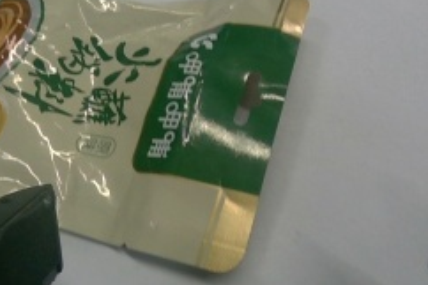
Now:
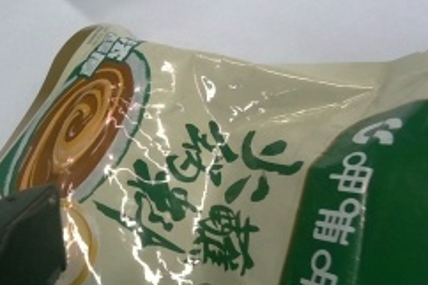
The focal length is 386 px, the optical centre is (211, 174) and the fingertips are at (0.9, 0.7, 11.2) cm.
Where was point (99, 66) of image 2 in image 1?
[1, 0]
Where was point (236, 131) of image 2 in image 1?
[111, 42]
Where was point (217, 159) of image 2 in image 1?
[96, 60]
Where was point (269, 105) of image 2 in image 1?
[135, 25]
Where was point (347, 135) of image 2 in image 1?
[187, 43]
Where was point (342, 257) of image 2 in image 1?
[184, 104]
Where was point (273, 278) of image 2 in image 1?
[139, 122]
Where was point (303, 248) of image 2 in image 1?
[160, 103]
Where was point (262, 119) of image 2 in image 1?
[131, 34]
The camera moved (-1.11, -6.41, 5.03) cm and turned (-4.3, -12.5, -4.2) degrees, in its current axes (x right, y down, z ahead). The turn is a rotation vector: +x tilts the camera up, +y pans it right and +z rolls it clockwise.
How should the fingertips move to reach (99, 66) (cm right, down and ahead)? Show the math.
Same point in image 1: (1, 0)
Lens distortion: small
With the camera's turn undone = (1, 0) rotated by (4.3, 12.5, 4.2) degrees = (108, -31)
Parallax in y = -31 - 66 = -97 px
Pixels from centre = -31 - 174 = -205 px
Depth = (focal length * move down - pixels from centre * move ahead) / parallax = (386 * (-6.41) - (-205) * 5.03) / (-97) = (-2474.26 - (-1031.15)) / (-97) = -1443.11 / (-97) = 14.9 cm
Right of the camera = (x - centre x) * depth / focal length = (99 - 211) * 14.9 / 386 = -4.3 cm
Down from the camera = (y - centre y) * depth / focal length = (66 - 174) * 14.9 / 386 = -4.2 cm
From the fingertips = (right, down, depth) - fingertips = (-4.3, -4.2, 14.9) - (0.9, 0.7, 11.2) = (-5.2, -4.9, 3.7) cm
If I closed now, would that point be between the fingertips? no
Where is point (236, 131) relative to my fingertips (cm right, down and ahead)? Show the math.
Same point in image 1: (111, 42)
Lens distortion: small
With the camera's turn undone = (111, 42) rotated by (4.3, 12.5, 4.2) degrees = (207, 9)
Parallax in y = 9 - 131 = -122 px
Pixels from centre = 9 - 174 = -165 px
Depth = (focal length * move down - pixels from centre * move ahead) / parallax = (386 * (-6.41) - (-165) * 5.03) / (-122) = (-2474.26 - (-829.95)) / (-122) = -1644.31 / (-122) = 13.5 cm
Right of the camera = (x - centre x) * depth / focal length = (236 - 211) * 13.5 / 386 = 0.9 cm
Down from the camera = (y - centre y) * depth / focal length = (131 - 174) * 13.5 / 386 = -1.5 cm
From the fingertips = (right, down, depth) - fingertips = (0.9, -1.5, 13.5) - (0.9, 0.7, 11.2) = (0.0, -2.2, 2.3) cm
If I closed now, would that point be between the fingertips? no
